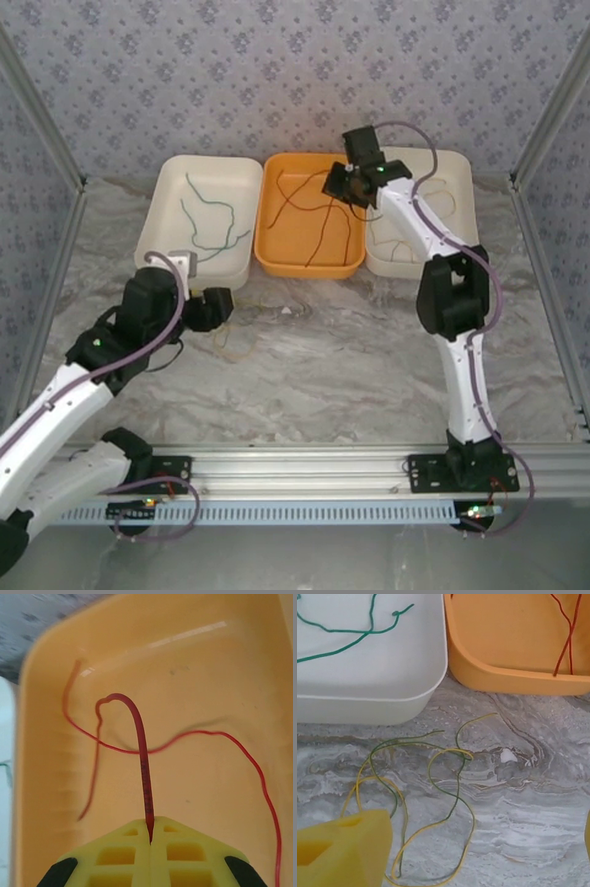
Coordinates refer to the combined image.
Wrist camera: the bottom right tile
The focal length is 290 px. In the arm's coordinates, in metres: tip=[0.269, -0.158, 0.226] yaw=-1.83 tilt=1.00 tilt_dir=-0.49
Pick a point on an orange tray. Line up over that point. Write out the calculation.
Orange tray: pixel (525, 680)
Where the gripper would land: (411, 859)
Offset right in the image ≈ 0.097 m
Offset up in the image ≈ 0.181 m
Image right, in the arm's axes = (cos(yaw), sin(yaw)) = (cos(-1.83), sin(-1.83)) = (-0.256, -0.967)
Image up, in the arm's axes = (-sin(yaw), cos(yaw)) = (0.967, -0.256)
Move = offset right · image right + offset up · image up = 0.097 · (-0.256, -0.967) + 0.181 · (0.967, -0.256) = (0.150, -0.140) m
New position = tip + move = (0.269, -0.158) + (0.150, -0.140) = (0.419, -0.298) m
Distance to move = √(0.150² + (-0.140)²) = 0.205 m
Lined up before the move (within 0.02 m)? 0.205 ≥ 0.02, so no
